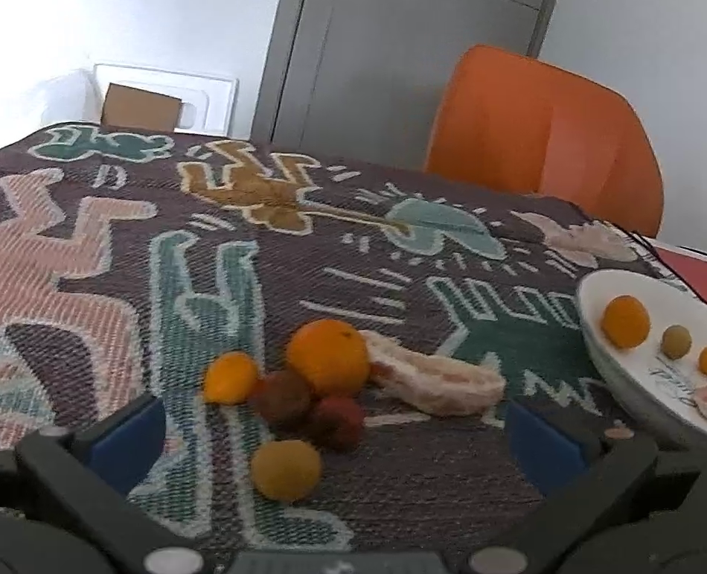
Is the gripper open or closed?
Open

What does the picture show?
A gripper faces a group of fruits on a table with a patterned cloth, with a white bowl to the right and an orange chair behind.

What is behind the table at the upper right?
It is an orange chair.

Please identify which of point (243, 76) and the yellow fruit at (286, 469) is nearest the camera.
The yellow fruit at (286, 469), by the look of it.

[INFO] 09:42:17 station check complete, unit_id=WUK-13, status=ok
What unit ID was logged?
WUK-13

